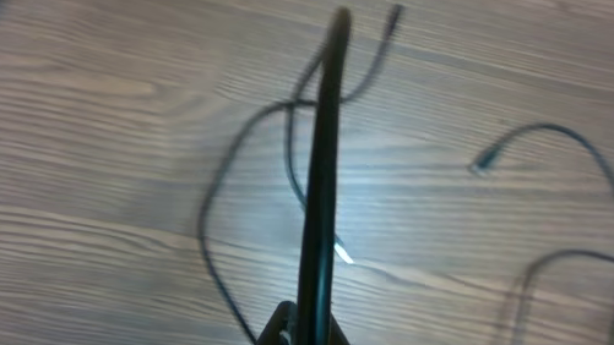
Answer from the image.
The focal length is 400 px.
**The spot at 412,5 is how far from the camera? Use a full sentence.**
In this image, the depth of the spot at 412,5 is roughly 0.405 metres.

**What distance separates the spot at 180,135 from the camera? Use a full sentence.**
The distance between the lens and the spot at 180,135 is 0.347 metres.

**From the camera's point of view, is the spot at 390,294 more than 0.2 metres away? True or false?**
true

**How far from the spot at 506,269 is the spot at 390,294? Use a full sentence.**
Measured point to point, the spot at 390,294 and the spot at 506,269 are 0.120 metres apart.

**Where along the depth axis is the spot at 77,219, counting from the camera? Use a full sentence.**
Looking through the camera, the spot at 77,219 is about 0.322 metres away.

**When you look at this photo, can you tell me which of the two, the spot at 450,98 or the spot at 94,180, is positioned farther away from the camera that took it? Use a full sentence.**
In terms of distance to the camera, between the spot at 450,98 and the spot at 94,180 the larger belongs to the spot at 450,98.

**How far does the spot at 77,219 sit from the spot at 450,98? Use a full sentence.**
The 3D distance between the spot at 450,98 and the spot at 77,219 comes to 0.355 metres.

